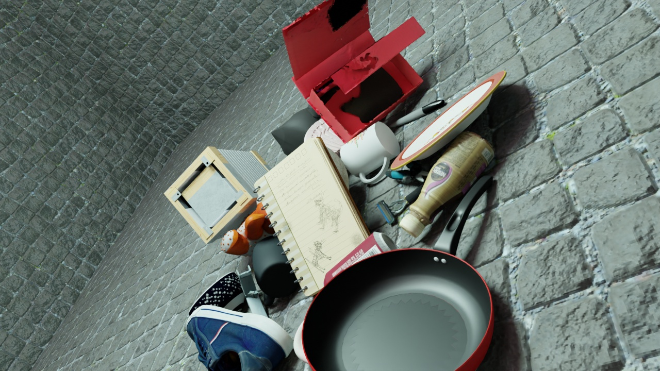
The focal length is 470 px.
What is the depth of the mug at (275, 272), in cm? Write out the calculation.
Edges: (259, 241), (285, 297)
Physical span ~ 11.4 cm
Span in pixels = sqrt((285 - 259)**2 + (297 - 241)**2) = 62 px
Distance = focal length * physical span / span in pixels = 470 * 11.4 / 62 = 86.4 cm
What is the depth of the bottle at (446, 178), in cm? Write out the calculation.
Edges: (484, 138), (407, 232)
Physical span ~ 17.4 cm
Span in pixels = sqrt((484 - 407)**2 + (232 - 138)**2) = 122 px
Distance = focal length * physical span / span in pixels = 470 * 17.4 / 122 = 67.0 cm
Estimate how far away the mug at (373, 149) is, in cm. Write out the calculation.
Edges: (348, 171), (396, 138)
Physical span ~ 11.2 cm
Span in pixels = sqrt((396 - 348)**2 + (171 - 138)**2) = 58 px
Distance = focal length * physical span / span in pixels = 470 * 11.2 / 58 = 90.8 cm
